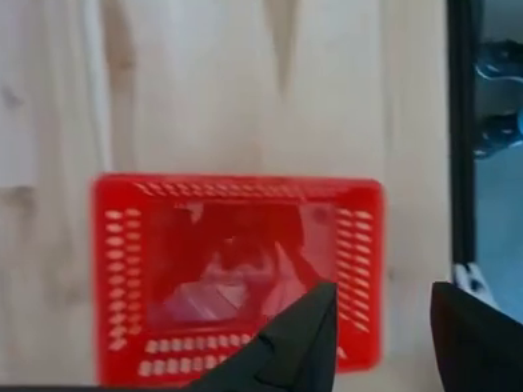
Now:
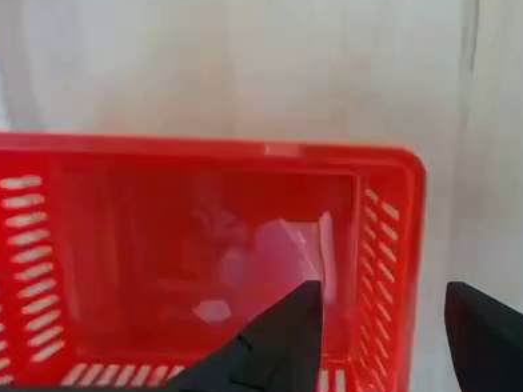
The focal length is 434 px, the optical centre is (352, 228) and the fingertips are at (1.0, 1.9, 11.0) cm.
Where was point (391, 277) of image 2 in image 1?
[368, 264]
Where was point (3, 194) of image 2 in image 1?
[127, 218]
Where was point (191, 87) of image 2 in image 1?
[236, 147]
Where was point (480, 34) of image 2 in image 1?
[393, 113]
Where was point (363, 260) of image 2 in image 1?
[339, 260]
